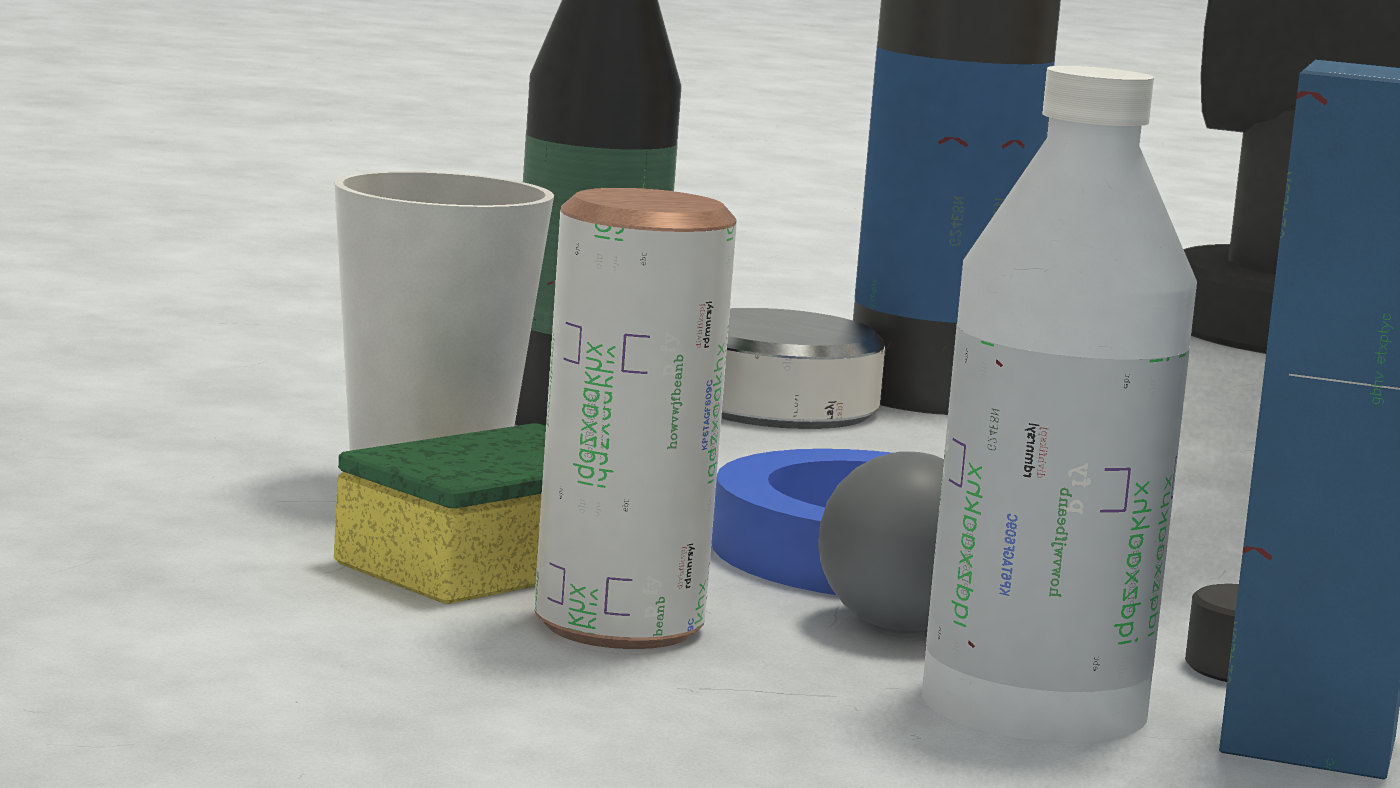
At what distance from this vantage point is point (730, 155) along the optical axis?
6.564 ft

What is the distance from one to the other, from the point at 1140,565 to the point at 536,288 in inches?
11.24

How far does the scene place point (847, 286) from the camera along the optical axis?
1532mm

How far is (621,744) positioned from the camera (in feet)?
2.627

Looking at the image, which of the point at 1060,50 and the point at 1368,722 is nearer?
the point at 1368,722

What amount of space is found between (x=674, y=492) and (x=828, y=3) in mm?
2511

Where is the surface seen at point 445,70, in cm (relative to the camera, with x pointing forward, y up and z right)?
(237.6, 26.3, -20.7)

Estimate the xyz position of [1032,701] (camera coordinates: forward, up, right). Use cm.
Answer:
(82.8, -8.7, 9.4)

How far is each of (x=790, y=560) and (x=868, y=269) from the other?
0.309 meters

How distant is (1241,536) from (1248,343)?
0.372 metres

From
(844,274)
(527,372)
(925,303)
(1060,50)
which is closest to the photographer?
(527,372)

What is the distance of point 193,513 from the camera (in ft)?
3.279

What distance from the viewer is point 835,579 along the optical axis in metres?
0.912

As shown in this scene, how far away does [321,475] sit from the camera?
41.85 inches

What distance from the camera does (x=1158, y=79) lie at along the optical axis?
2.754 meters

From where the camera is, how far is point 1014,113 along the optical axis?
1.221 meters

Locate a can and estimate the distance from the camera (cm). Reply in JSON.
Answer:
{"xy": [800, 369], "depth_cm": 118.6}

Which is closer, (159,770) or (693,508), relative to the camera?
(159,770)
